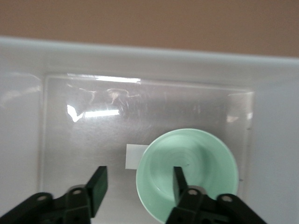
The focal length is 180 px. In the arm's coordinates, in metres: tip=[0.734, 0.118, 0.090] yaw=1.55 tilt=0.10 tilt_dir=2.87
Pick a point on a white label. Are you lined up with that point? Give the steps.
White label: pixel (135, 156)
Going straight down, the gripper lands at: (141, 165)
Error right in the image ≈ -0.009 m
Error up in the image ≈ 0.004 m
Image right, in the arm's axes = (cos(yaw), sin(yaw)) = (cos(1.55), sin(1.55)) = (0.021, 1.000)
Image up, in the arm's axes = (-sin(yaw), cos(yaw)) = (-1.000, 0.021)
Move = error right × image right + error up × image up = -0.009 × (0.021, 1.000) + 0.004 × (-1.000, 0.021) = (-0.004, -0.009) m
Goal = tip + move = (0.734, 0.118) + (-0.004, -0.009) = (0.730, 0.109) m
Length of the move = √((-0.004)² + (-0.009)²) = 0.010 m
Lined up (within 0.02 m)? 0.010 < 0.02, so yes
